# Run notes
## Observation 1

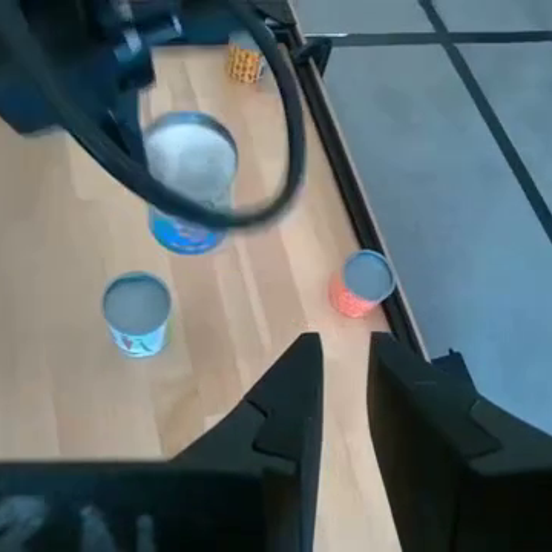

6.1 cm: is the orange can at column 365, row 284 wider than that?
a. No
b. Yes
b
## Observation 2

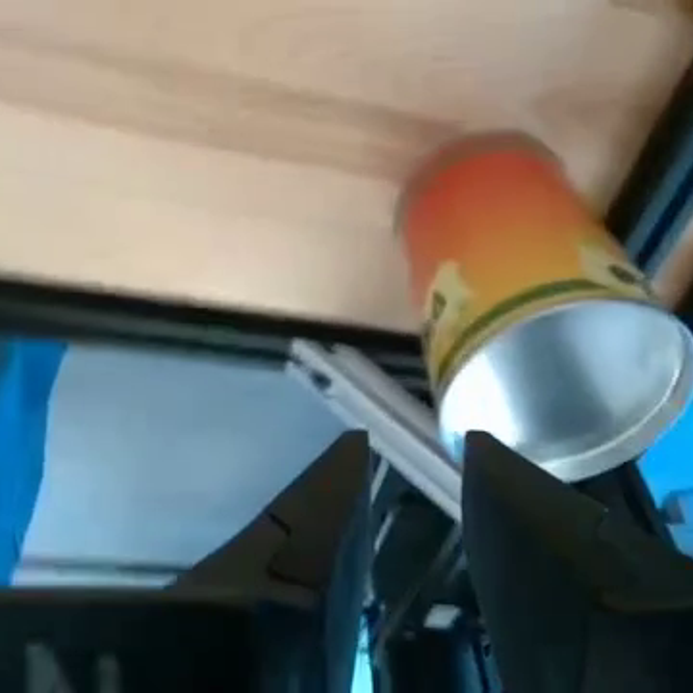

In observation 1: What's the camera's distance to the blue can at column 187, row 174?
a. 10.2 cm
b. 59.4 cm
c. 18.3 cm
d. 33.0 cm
d
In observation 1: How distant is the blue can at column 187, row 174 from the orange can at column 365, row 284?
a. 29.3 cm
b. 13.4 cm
a
